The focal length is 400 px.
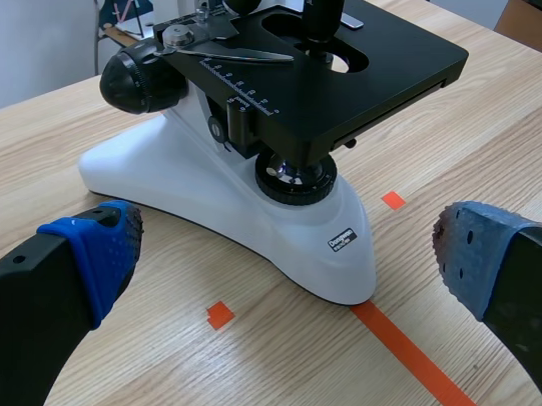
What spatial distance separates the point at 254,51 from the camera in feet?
0.78

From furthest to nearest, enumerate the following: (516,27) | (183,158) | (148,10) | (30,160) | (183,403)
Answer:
1. (148,10)
2. (516,27)
3. (30,160)
4. (183,158)
5. (183,403)

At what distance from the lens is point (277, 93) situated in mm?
214

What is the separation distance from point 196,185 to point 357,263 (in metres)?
0.15

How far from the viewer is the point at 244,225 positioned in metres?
0.32

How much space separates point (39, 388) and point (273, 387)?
0.761ft

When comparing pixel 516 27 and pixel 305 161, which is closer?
pixel 305 161

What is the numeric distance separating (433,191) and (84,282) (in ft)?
1.30

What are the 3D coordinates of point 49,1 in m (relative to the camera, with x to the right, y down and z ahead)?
(-0.668, -0.609, 1.185)

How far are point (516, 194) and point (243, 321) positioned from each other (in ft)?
1.05

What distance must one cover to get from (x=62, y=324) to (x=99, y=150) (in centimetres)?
32.5

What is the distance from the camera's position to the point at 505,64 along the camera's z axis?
0.60m

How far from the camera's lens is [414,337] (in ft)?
1.03

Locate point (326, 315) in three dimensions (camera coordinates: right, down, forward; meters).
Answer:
(0.045, 0.093, 0.321)

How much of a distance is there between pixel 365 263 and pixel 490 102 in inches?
14.30

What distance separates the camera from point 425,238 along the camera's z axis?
0.38 meters

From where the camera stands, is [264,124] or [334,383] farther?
[334,383]

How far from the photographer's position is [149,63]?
27.8 centimetres

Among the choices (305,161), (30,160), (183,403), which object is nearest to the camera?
(305,161)

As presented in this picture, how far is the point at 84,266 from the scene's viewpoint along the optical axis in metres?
0.09

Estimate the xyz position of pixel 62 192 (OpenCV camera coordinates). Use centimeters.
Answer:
(-21.2, -1.1, 39.3)

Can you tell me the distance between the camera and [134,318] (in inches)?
12.20

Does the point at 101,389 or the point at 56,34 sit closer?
the point at 101,389
